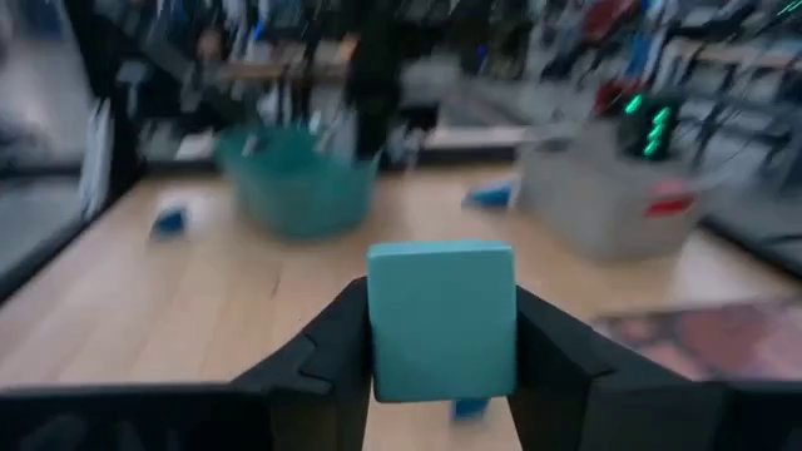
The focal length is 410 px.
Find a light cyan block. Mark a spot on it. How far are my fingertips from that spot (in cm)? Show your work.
Where the fingertips would meet: pixel (438, 291), depth ≈ 10.9 cm
Light cyan block: pixel (441, 318), depth ≈ 7.9 cm
Ahead = object depth - fingertip depth = 7.9 - 10.9 = -3.0 cm
Right of the fingertips ≈ -0.2 cm
Down from the fingertips ≈ 0.0 cm
Distance = √(ahead² + right² + down²) = √((-3.0)² + (-0.2)² + 0.0²) = 3.0 cm
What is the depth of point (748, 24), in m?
3.04
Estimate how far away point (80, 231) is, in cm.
46.4
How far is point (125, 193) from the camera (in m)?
0.56
